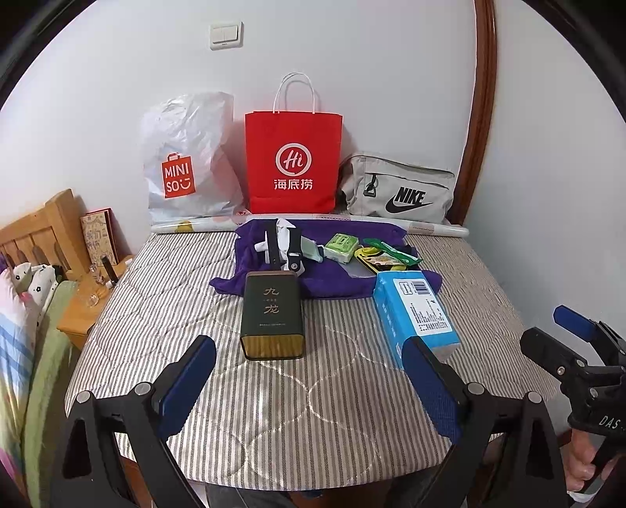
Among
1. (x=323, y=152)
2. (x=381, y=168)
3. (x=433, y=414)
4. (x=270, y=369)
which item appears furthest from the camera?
(x=381, y=168)

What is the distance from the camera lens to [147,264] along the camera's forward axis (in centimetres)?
45.0

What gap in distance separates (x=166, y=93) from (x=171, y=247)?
45.5 centimetres

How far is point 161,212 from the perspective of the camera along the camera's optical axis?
0.520 metres

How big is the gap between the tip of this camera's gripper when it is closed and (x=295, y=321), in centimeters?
16.9

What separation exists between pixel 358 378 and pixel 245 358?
0.160 metres

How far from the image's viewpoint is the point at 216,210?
0.542 meters

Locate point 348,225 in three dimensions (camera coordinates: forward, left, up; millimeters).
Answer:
(556, -93, 108)

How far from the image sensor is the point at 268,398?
0.896ft

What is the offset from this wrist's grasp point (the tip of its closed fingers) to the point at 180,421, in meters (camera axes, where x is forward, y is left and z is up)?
(-0.064, 0.047, -0.021)

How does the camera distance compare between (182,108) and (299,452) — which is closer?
(299,452)

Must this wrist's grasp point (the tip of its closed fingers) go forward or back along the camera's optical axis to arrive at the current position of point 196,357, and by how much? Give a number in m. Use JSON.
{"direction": "back", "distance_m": 0.042}

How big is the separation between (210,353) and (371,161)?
1.994 feet

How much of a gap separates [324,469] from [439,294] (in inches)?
15.30

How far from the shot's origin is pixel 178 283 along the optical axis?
416 mm

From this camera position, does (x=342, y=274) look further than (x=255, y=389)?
Yes

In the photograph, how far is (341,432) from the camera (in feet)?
0.798

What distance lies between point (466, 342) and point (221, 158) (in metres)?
0.640

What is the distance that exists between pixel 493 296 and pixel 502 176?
1.341 feet

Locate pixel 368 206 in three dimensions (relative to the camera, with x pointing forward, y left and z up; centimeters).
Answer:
(60.0, -15.5, 17.0)

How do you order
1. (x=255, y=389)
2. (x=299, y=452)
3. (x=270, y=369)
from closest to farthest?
(x=299, y=452) < (x=255, y=389) < (x=270, y=369)

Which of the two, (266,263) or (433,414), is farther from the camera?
(266,263)

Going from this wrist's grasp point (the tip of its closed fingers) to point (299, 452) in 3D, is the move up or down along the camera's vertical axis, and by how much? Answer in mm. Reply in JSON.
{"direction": "down", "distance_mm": 175}

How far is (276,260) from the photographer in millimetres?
424

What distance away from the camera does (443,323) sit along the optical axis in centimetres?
30.5

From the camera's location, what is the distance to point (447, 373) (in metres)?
0.075

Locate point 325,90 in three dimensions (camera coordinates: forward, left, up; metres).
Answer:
(0.519, -0.045, 0.495)
